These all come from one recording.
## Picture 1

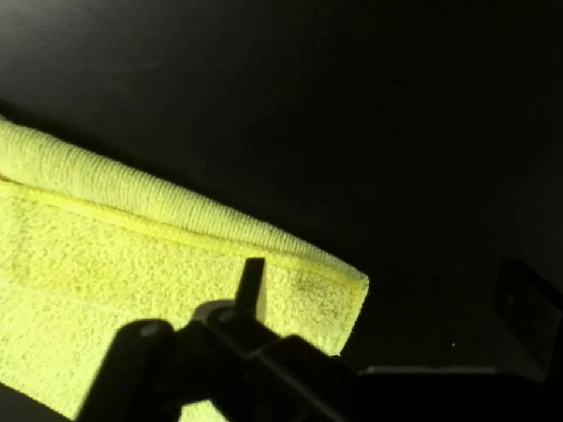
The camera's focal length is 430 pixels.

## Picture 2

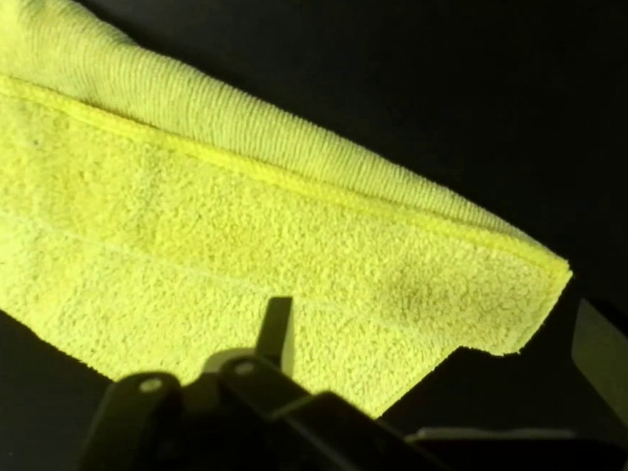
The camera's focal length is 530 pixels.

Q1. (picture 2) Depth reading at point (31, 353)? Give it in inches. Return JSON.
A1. {"value_in": 11.8}

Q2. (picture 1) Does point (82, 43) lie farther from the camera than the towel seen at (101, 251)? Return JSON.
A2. {"value": false}

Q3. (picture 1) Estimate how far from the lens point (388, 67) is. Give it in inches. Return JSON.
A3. {"value_in": 6.3}

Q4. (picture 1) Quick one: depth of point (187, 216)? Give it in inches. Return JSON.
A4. {"value_in": 7.5}

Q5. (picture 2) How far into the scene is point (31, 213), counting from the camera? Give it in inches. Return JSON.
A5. {"value_in": 8.8}

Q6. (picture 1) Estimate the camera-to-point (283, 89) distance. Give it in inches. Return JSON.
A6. {"value_in": 6.7}

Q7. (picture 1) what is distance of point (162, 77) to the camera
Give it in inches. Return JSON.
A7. {"value_in": 6.9}

